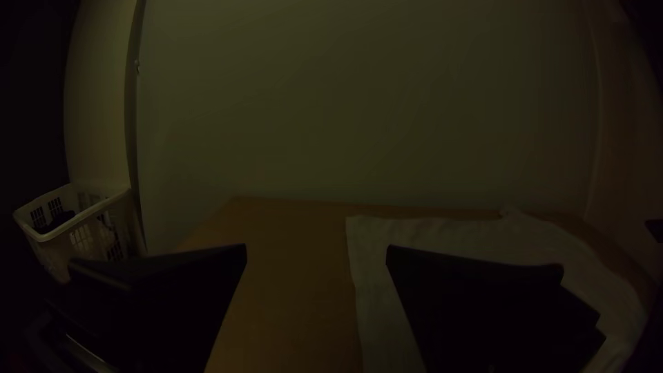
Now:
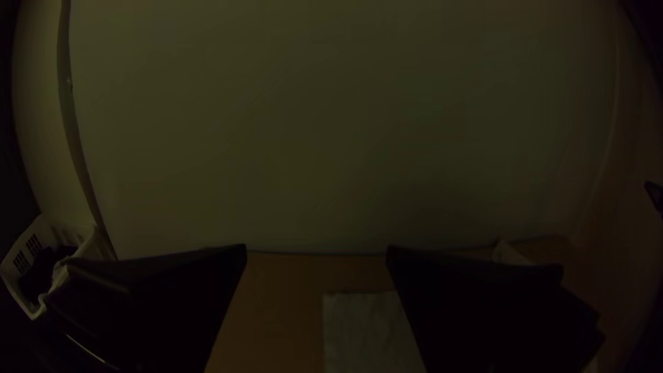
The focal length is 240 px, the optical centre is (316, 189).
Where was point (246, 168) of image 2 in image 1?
[286, 112]
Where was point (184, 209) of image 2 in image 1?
[225, 152]
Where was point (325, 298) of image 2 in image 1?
[347, 218]
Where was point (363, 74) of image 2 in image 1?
[372, 47]
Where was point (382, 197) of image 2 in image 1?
[394, 142]
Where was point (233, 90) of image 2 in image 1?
[282, 55]
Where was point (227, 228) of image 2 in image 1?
[262, 170]
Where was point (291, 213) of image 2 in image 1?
[319, 154]
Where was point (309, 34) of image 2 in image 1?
[335, 21]
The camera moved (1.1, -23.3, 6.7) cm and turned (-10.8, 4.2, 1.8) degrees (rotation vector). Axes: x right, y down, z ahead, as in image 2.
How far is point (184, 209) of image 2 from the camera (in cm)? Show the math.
Match in image 1: (225, 152)
Lens distortion: too large to triangulate
Depth by eye ≈ 45.6 cm
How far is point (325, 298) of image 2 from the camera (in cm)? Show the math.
Match in image 1: (347, 218)
Lens distortion: too large to triangulate
Depth by eye ≈ 41.0 cm
